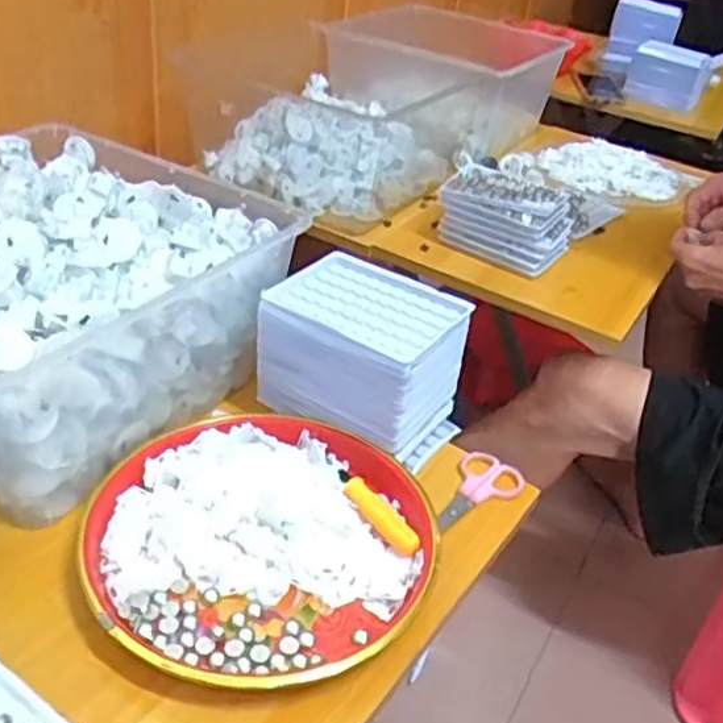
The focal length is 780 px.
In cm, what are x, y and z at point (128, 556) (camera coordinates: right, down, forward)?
(-14.5, 12.1, 48.7)

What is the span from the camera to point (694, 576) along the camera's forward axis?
112.3 cm

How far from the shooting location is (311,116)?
97.3 cm

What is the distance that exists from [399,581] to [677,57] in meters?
1.243

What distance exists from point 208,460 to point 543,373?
482 mm

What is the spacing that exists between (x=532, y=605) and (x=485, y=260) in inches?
22.93

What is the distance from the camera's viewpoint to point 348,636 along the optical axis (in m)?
0.465

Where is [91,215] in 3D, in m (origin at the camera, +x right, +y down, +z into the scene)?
(-0.196, -0.106, 0.568)

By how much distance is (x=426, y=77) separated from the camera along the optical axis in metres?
1.058

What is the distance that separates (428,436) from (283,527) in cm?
16.2

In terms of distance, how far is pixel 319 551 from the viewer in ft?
1.645

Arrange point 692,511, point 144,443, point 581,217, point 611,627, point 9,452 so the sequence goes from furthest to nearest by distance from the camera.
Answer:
1. point 611,627
2. point 581,217
3. point 692,511
4. point 144,443
5. point 9,452

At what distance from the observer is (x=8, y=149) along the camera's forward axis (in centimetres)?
65.7

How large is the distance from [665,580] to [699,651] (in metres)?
0.152

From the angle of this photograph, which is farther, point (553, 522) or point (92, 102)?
point (553, 522)

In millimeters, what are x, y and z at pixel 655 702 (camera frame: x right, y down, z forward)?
(379, 441, 1002)

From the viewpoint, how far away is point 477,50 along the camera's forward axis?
127.5cm

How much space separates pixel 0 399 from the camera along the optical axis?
44.0 centimetres

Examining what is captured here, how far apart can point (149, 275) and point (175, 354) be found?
5.7cm

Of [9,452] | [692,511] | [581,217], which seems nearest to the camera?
[9,452]

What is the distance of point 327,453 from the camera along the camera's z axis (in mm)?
574

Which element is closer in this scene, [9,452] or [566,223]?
[9,452]

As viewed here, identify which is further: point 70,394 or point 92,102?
point 92,102
